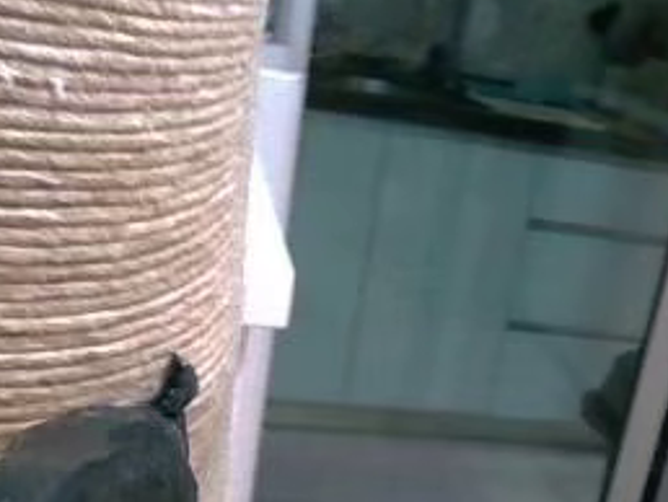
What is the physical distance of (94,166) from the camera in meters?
0.098

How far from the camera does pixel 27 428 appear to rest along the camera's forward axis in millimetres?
98

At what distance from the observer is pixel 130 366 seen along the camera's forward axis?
10.5cm

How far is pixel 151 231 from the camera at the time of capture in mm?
105

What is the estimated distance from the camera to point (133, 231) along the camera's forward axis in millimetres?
103

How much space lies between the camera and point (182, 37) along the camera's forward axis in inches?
4.05

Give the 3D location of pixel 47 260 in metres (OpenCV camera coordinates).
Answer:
(-0.025, 0.001, 0.097)

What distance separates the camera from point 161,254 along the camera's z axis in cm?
10.7

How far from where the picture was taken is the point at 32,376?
9.9cm

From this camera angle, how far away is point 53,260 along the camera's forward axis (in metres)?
0.097
